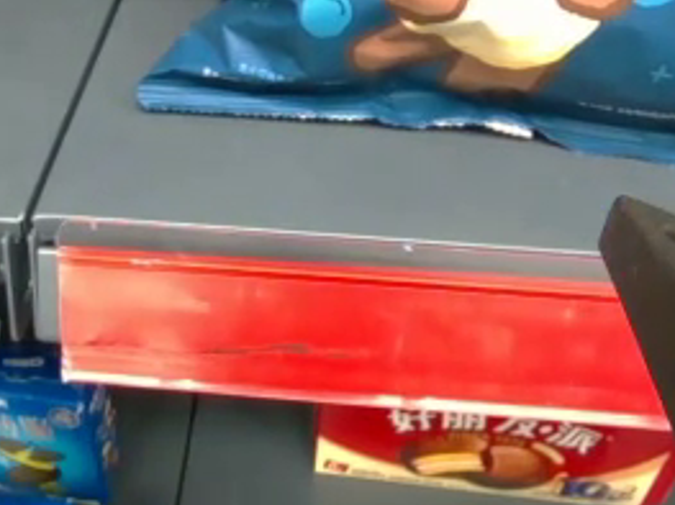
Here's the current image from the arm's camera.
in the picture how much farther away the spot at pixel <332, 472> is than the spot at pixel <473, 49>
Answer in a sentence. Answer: It's 0.402 m farther away.
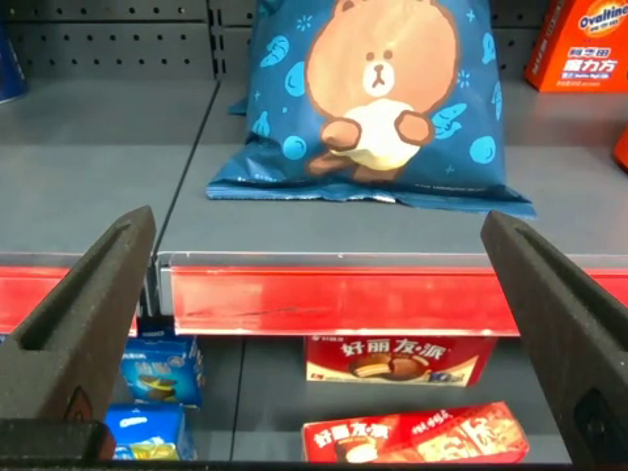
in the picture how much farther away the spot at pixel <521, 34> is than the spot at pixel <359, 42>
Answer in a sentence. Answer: It's 0.214 m farther away.
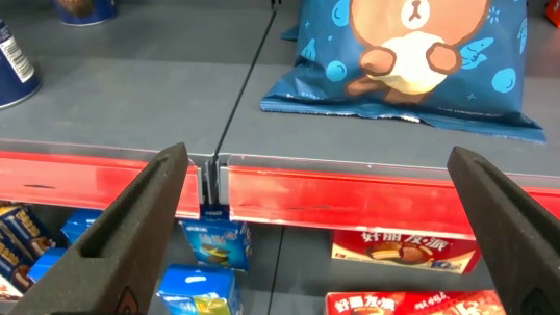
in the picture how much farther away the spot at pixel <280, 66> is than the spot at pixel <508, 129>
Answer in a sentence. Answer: It's 0.099 m farther away.
